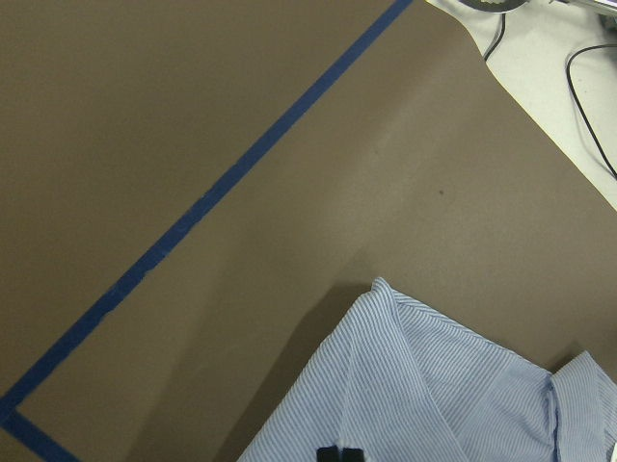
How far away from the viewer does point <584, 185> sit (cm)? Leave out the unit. 39.0
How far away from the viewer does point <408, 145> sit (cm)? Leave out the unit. 33.8
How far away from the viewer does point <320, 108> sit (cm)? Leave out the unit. 31.9
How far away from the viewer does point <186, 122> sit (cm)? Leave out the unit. 28.7
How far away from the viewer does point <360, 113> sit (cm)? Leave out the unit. 32.9
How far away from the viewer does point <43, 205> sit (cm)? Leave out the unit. 25.3
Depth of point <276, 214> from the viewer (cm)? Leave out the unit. 29.6
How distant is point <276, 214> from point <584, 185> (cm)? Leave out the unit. 28.0
